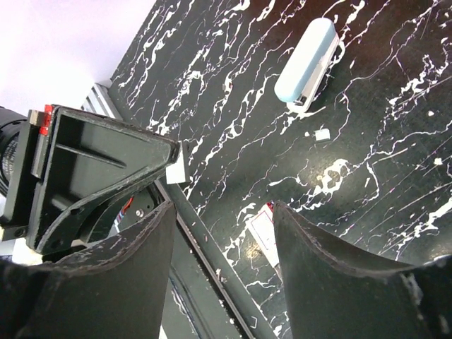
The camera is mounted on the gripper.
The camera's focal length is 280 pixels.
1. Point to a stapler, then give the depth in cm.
(307, 60), 30.7 cm
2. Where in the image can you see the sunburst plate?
I don't see a sunburst plate.
